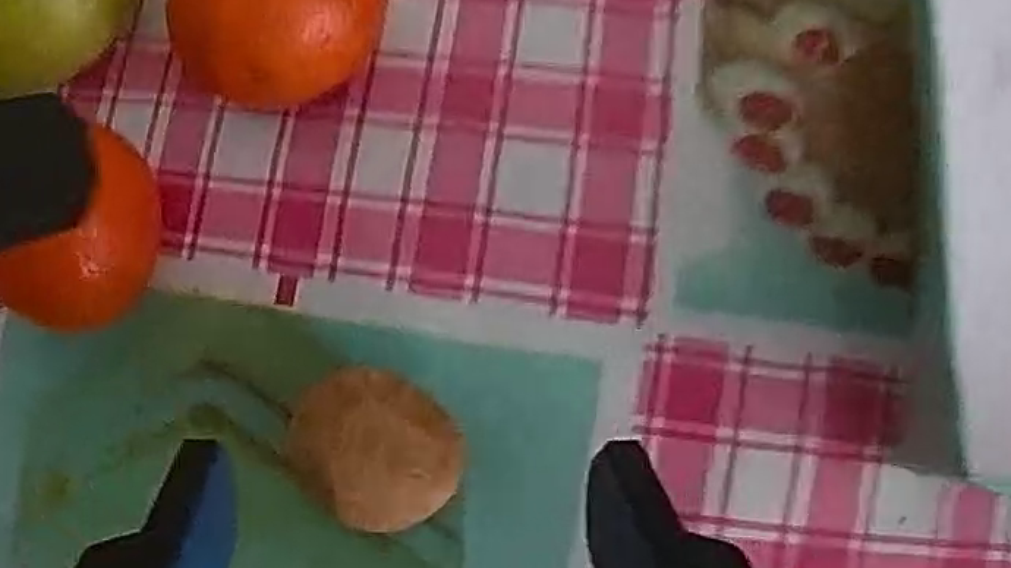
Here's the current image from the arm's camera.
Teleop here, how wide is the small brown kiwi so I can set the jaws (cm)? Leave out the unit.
2.8
